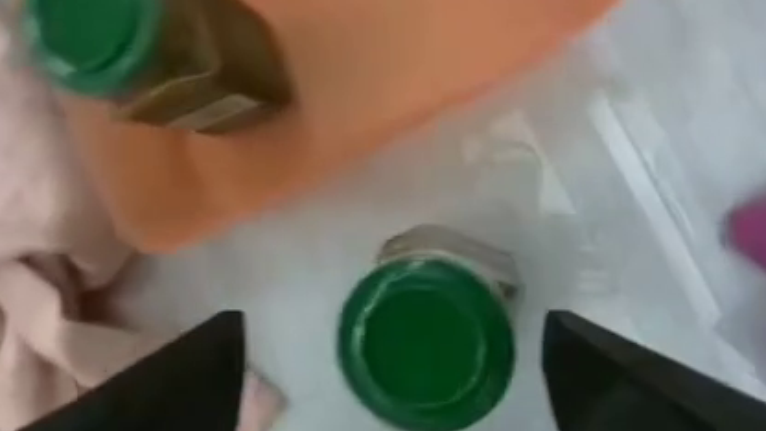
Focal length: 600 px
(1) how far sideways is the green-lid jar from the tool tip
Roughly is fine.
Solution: right by 0.01 m
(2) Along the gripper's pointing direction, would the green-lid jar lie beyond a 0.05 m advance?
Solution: no
